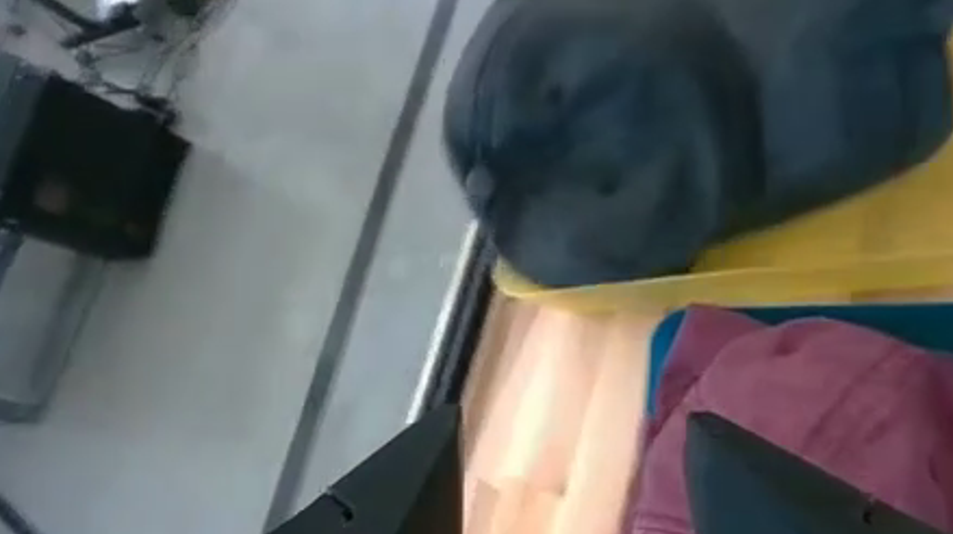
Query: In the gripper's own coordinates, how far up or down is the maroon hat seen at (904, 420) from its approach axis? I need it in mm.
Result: down: 57mm
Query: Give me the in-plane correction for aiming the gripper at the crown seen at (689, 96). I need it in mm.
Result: right: 66mm and up: 41mm
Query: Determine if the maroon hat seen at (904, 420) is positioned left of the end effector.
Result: no
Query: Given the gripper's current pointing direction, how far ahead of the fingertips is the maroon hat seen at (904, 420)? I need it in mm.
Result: 112mm
